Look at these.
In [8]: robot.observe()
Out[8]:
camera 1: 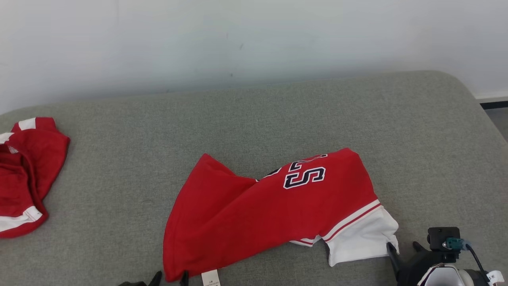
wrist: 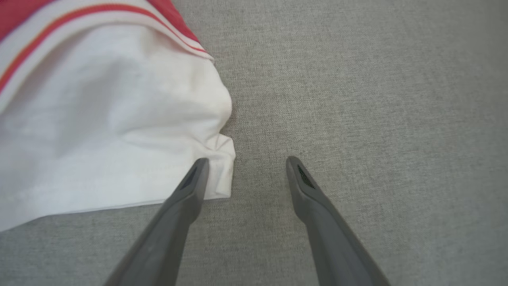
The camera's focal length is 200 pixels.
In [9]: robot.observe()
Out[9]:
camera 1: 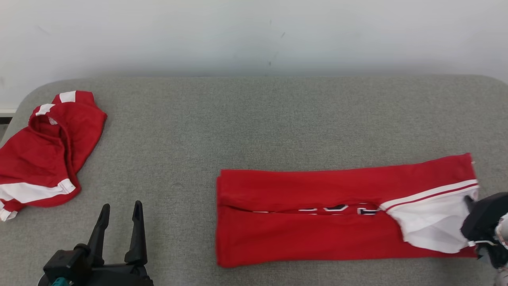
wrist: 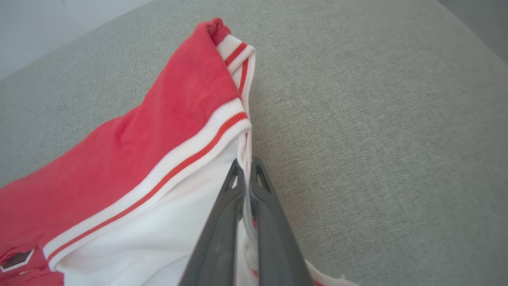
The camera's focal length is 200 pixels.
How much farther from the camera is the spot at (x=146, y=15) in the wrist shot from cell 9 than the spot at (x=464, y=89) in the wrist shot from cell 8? 137 millimeters
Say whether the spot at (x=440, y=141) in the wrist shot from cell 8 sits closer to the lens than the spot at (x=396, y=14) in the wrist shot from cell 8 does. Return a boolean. True
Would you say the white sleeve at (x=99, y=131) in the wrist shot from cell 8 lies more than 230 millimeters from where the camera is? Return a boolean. False
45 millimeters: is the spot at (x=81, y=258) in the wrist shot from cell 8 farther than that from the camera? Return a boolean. True
